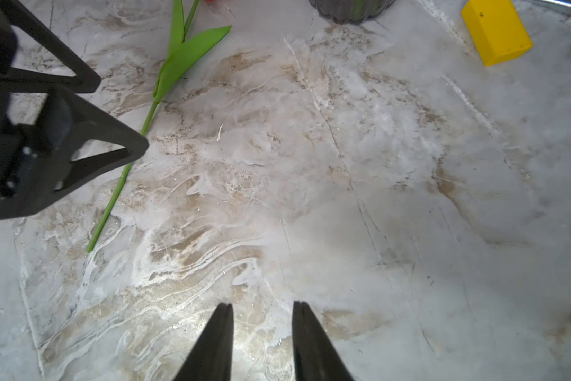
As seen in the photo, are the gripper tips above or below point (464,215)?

below

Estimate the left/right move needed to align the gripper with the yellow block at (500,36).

20.6 centimeters right

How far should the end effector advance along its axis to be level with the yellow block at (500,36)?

17.5 centimeters

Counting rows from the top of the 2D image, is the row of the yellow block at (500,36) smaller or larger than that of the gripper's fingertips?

smaller

